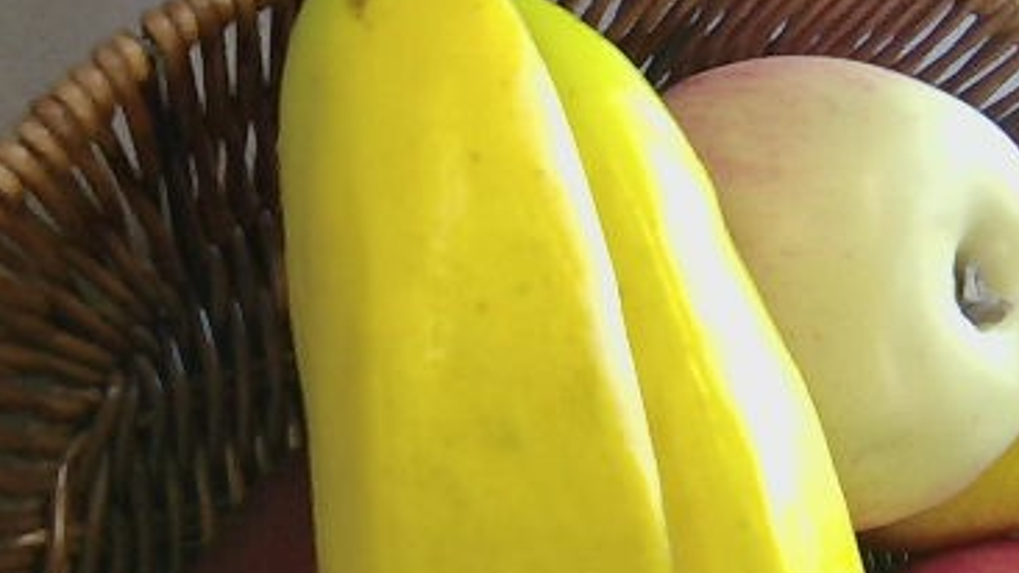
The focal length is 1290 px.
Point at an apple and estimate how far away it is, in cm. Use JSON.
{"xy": [889, 218], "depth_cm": 19.4}
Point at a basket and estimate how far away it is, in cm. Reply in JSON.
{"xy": [65, 390], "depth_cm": 19.8}
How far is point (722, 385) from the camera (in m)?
0.16
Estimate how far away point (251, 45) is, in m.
0.18
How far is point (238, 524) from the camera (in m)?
0.19
